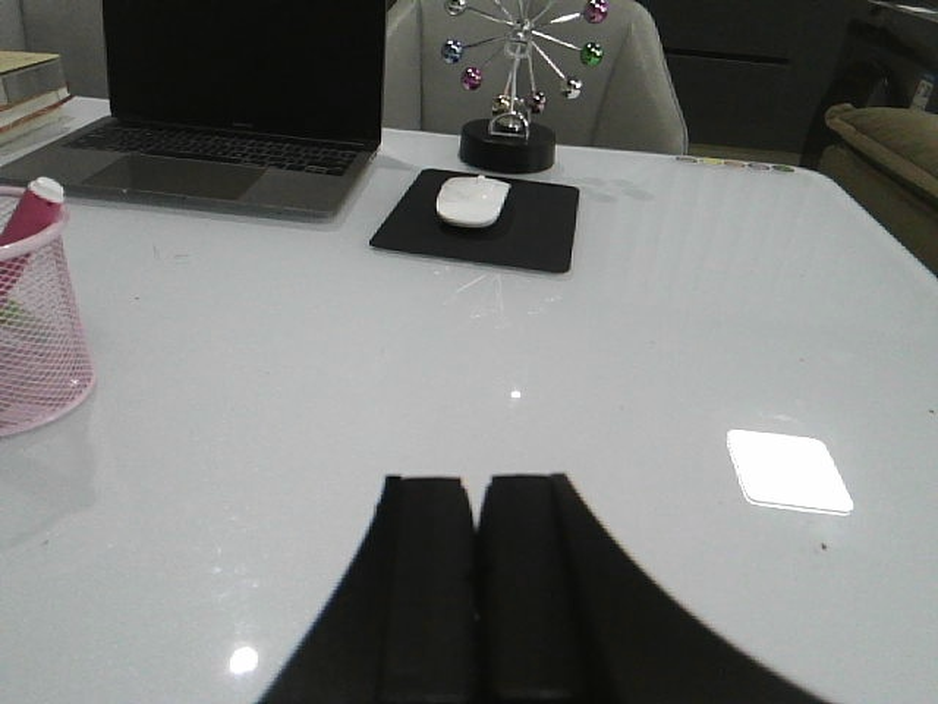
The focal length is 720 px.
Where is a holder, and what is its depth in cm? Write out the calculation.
Position in the image: (32, 330)
Endpoints: (47, 228), (47, 421)
Apparent size = 421 - 228 = 193 px
True size ~ 10.0 cm
Distance from the camera = focal length * true size / apparent size = 720 * 10.0 / 193 = 37.3 cm
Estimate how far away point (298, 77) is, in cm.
76.8
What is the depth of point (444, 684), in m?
0.07
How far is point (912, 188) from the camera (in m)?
1.26
